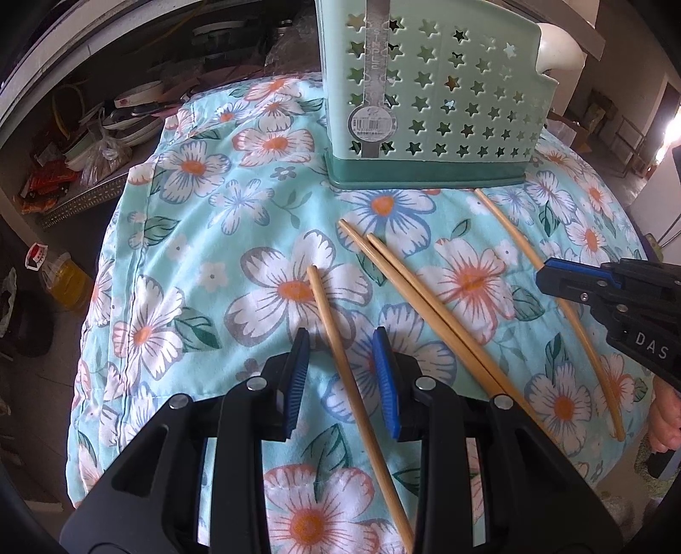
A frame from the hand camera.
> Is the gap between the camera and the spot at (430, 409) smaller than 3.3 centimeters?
no
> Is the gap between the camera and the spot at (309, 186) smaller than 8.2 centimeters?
no
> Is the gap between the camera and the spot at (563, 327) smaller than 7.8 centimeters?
no
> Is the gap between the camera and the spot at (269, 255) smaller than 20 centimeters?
yes
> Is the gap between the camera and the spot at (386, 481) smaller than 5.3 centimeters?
no
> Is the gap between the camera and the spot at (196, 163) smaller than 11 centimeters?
no
